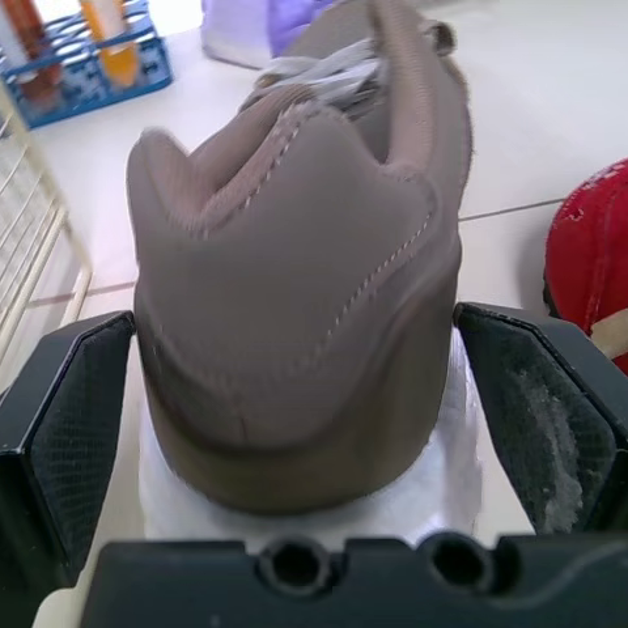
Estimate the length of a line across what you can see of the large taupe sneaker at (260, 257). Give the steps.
Real size ≈ 5.7 cm
Edge pixels: (136, 257), (461, 257)
Size in pixels = 461 − 136 = 325 px
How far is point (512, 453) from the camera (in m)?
0.082
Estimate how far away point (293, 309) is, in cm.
7.7
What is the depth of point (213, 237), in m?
0.081
